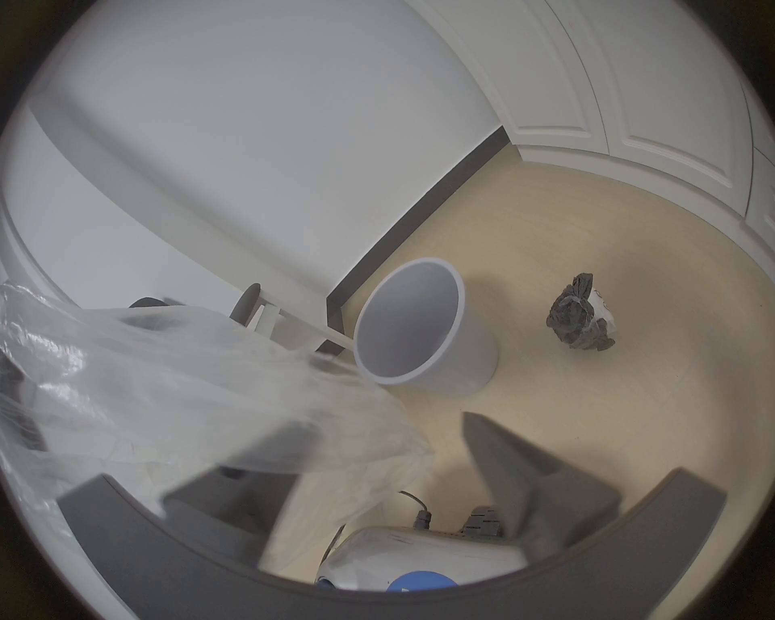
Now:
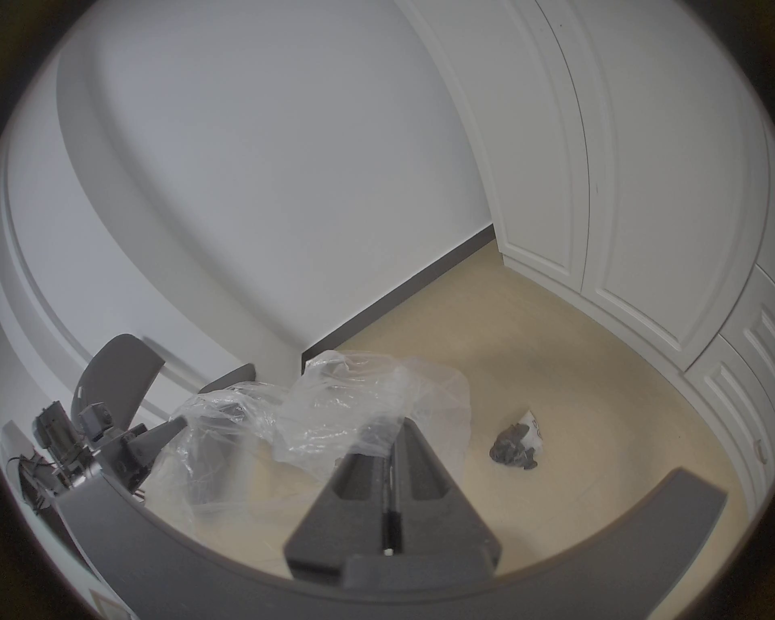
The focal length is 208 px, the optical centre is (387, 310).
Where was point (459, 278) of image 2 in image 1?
[477, 185]
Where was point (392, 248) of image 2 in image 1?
[397, 165]
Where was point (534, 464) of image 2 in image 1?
[610, 342]
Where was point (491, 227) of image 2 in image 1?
[500, 127]
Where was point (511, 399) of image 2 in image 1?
[562, 279]
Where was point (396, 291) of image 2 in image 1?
[412, 212]
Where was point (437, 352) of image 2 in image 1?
[466, 255]
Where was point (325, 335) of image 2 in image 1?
[346, 273]
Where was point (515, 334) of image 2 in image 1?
[550, 215]
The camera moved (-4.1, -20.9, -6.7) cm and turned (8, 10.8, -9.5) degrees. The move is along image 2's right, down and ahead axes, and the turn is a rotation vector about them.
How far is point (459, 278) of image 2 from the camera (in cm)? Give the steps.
Same point in image 1: (477, 185)
Lens distortion: too large to triangulate
Depth by eye ≈ 98.0 cm
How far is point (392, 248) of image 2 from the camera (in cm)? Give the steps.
Same point in image 1: (397, 165)
Lens distortion: too large to triangulate
Depth by eye ≈ 89.3 cm
